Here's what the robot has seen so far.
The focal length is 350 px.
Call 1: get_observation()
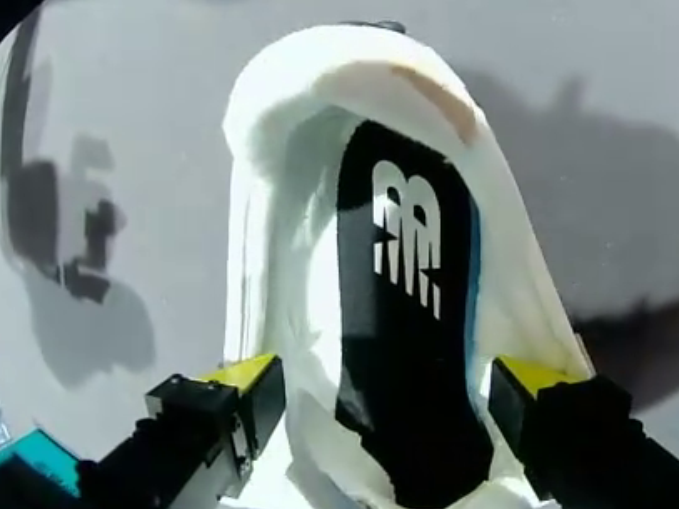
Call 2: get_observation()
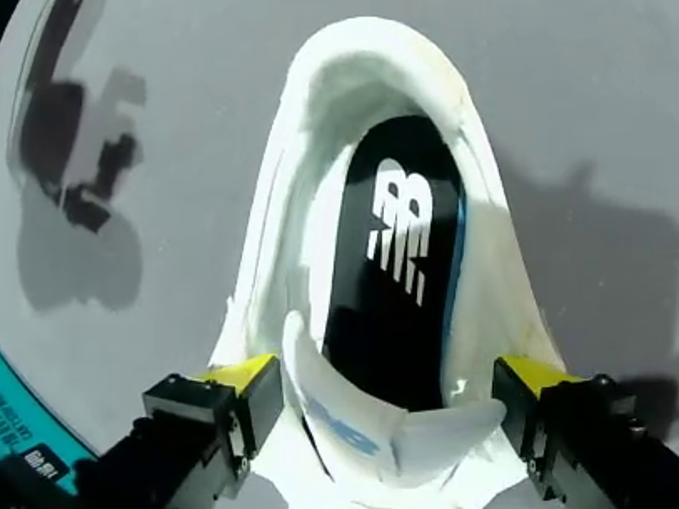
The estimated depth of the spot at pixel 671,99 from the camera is 0.141 metres.
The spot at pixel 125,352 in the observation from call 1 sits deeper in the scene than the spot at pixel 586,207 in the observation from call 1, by 0.094 metres.
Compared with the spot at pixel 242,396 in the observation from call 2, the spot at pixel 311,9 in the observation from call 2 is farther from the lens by 0.112 metres.
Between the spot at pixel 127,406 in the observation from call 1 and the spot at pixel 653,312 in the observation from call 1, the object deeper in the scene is the spot at pixel 127,406 in the observation from call 1.
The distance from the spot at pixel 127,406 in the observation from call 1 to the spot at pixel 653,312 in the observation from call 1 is 0.413 metres.
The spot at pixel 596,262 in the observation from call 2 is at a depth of 0.164 metres.
